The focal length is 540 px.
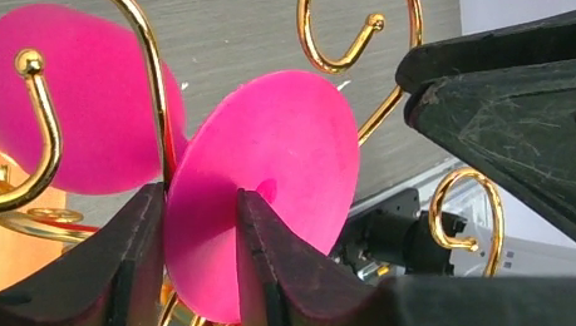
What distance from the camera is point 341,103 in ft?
0.53

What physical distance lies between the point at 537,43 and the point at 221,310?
0.390 feet

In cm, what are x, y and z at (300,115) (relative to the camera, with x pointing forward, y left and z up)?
(15.3, -0.3, 1.3)

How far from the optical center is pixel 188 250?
0.14 m

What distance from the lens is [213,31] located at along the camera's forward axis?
1.747ft

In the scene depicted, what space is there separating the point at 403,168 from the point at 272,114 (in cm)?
66.0

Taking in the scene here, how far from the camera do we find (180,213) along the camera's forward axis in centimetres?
13.4

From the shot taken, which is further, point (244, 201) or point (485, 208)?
point (485, 208)

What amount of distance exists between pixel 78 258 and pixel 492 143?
99mm

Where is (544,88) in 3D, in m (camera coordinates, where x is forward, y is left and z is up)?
(0.129, -0.056, 0.017)

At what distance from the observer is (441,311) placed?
0.116ft

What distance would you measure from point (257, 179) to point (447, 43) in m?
0.07

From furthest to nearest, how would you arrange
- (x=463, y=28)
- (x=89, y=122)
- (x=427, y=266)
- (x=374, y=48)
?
1. (x=463, y=28)
2. (x=374, y=48)
3. (x=427, y=266)
4. (x=89, y=122)

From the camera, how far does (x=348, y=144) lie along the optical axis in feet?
0.57

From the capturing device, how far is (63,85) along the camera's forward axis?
230 mm

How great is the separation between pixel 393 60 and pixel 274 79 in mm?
631

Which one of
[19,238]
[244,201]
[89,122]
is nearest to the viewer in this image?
[244,201]

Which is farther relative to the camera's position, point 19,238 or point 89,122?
point 19,238

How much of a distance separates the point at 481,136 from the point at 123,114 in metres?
0.15

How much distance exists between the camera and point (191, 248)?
0.14m

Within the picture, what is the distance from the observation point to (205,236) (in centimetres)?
14.4

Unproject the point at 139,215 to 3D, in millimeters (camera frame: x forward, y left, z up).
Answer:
(111, 31, -11)
